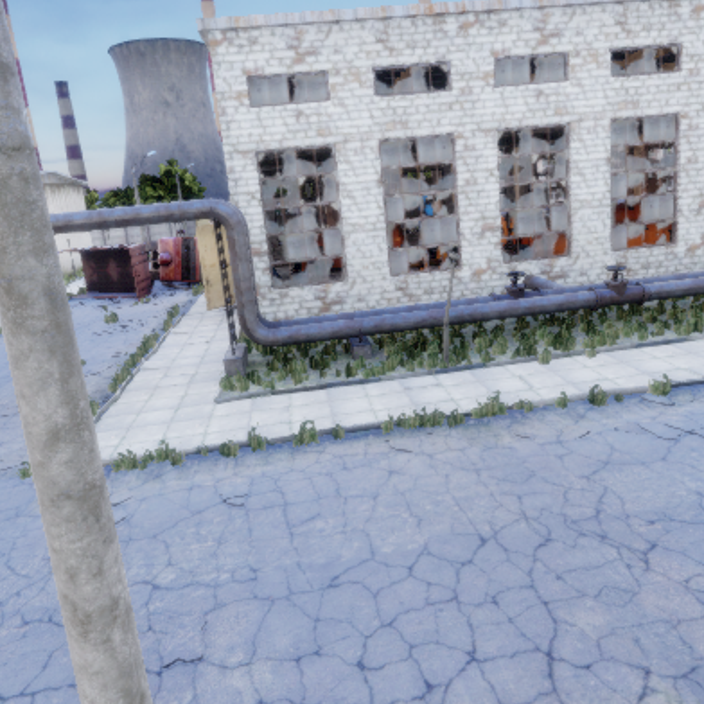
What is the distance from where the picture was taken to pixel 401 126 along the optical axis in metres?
20.5

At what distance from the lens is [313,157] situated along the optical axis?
36774 mm

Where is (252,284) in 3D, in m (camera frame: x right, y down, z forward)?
(-3.01, -2.08, 17.21)

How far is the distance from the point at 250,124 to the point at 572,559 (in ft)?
56.9

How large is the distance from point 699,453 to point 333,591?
719cm

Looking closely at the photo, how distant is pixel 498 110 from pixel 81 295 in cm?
2863

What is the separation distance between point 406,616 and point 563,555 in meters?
2.46

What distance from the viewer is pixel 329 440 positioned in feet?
41.7

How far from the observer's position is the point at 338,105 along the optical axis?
20032 millimetres

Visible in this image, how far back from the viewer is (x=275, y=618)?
305 inches

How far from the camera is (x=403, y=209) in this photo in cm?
3933

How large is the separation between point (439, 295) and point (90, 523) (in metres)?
19.6

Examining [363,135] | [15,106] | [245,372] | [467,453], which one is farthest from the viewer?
[363,135]

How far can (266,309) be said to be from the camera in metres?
21.8

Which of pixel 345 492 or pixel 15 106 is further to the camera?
pixel 345 492

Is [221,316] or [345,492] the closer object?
[345,492]

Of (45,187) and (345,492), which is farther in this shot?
(45,187)

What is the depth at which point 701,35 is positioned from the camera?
2077 cm

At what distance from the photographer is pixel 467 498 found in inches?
393

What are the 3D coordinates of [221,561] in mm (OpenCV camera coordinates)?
(-1972, 3126, 9008)

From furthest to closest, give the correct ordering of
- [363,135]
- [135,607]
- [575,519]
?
[363,135] > [575,519] > [135,607]

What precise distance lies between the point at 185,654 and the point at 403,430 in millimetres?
6603

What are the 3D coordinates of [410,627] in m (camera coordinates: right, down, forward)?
(0.71, 3.34, 7.36)
